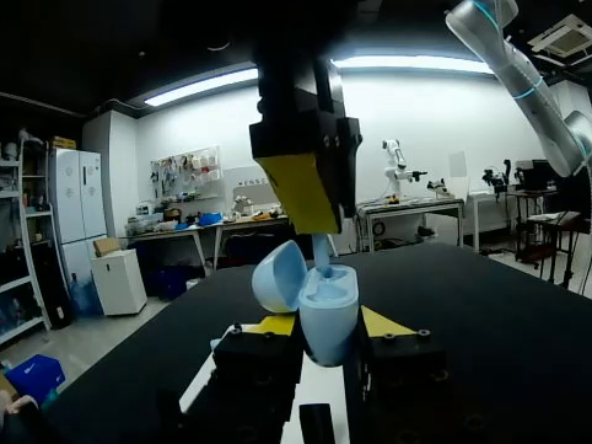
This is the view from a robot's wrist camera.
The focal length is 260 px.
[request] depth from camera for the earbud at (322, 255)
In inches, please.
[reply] That's 4.5in.
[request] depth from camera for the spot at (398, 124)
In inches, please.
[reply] That's 112.5in.
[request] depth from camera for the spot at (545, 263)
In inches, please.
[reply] That's 69.2in.
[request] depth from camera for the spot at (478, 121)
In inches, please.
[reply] That's 105.3in.
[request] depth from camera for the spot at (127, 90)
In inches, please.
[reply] That's 111.7in.
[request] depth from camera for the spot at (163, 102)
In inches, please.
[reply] That's 117.3in.
